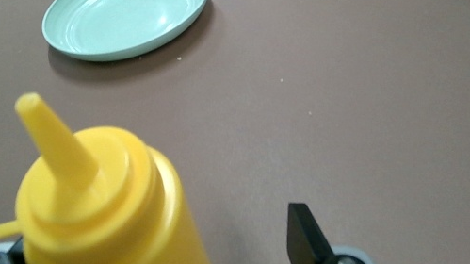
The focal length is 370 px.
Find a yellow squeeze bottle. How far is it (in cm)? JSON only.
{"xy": [110, 236], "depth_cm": 8.5}
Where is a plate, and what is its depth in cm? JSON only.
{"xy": [129, 8], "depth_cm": 44.3}
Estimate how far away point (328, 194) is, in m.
0.24
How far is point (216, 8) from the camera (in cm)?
41.8
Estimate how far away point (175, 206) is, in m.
0.10
